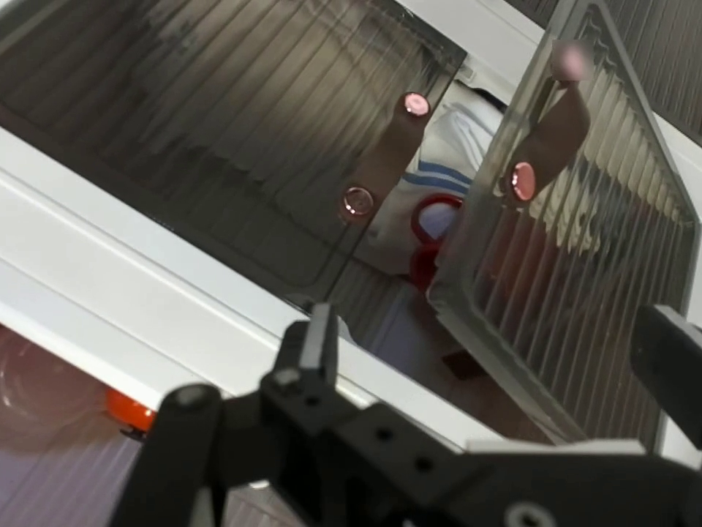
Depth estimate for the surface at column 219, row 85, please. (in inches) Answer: Its depth is about 11.3 in.
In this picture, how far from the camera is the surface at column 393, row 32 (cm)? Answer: Maybe 33.4 cm.
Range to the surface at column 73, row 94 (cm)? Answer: I'd estimate 26.0 cm.
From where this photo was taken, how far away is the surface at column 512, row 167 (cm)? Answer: Depth: 21.4 cm.
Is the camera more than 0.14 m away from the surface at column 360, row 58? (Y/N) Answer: Y
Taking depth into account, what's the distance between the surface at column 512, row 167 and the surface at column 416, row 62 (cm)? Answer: 14.7 cm or so.
